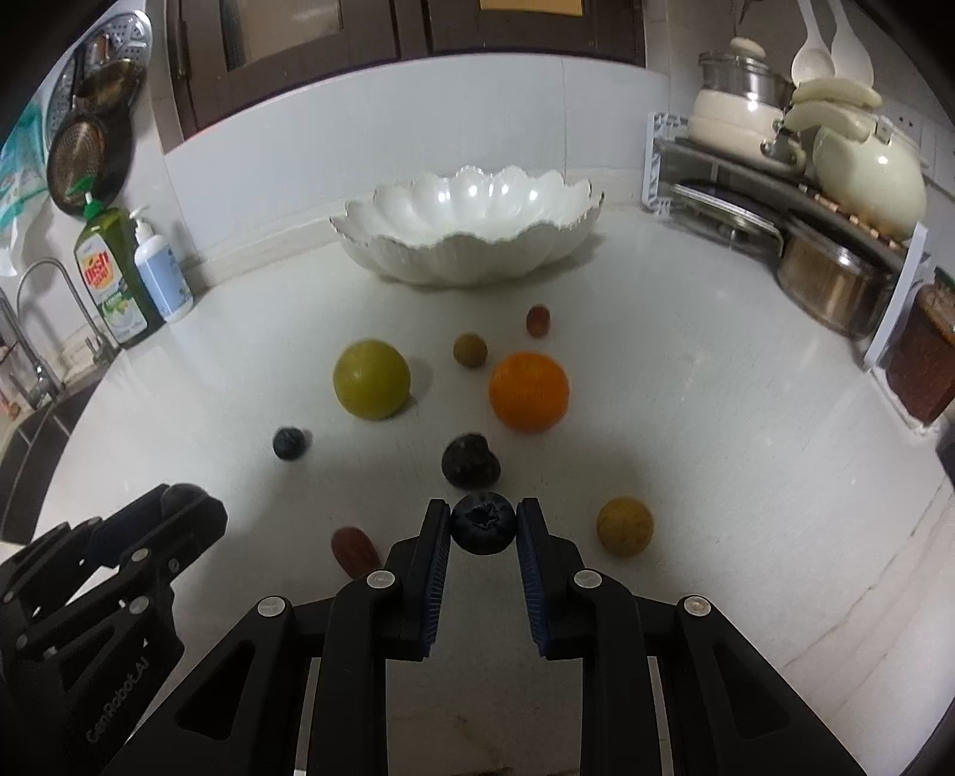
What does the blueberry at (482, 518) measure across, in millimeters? I'd estimate 21 mm.
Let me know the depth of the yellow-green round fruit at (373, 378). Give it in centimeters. That's 20.2 cm.
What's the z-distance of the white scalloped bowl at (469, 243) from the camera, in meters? Approximately 0.251 m.
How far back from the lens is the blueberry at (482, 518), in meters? Its depth is about 0.112 m.
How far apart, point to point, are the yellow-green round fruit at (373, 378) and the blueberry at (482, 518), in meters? About 0.122 m.
